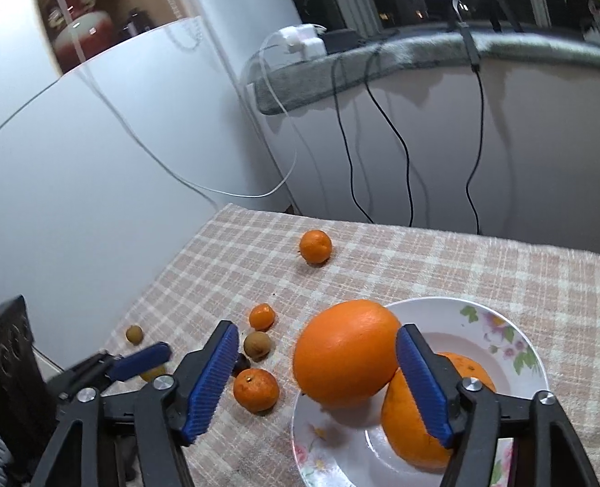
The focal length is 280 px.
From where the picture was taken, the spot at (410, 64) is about 0.31 m away.
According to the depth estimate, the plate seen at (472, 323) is 0.17 m from the camera.
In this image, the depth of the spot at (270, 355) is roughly 0.26 m.
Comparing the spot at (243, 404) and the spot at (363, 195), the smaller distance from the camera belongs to the spot at (243, 404).
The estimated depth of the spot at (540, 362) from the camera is 0.12 m.
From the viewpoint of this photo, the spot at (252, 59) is 0.52 m away.
